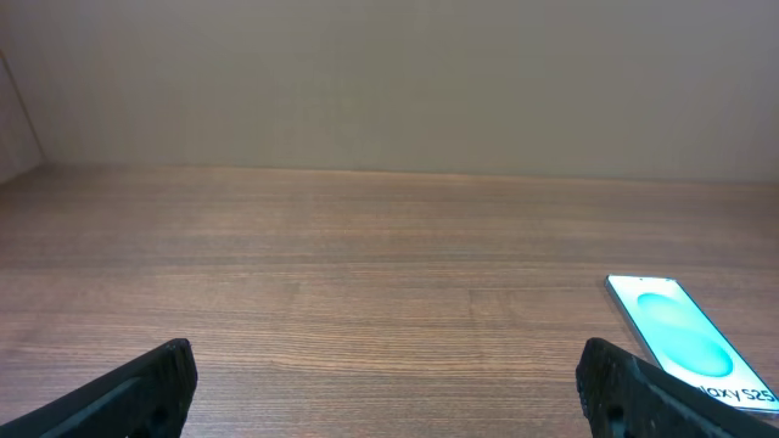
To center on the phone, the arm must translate right.
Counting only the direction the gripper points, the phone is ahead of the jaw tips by 0.168 m.
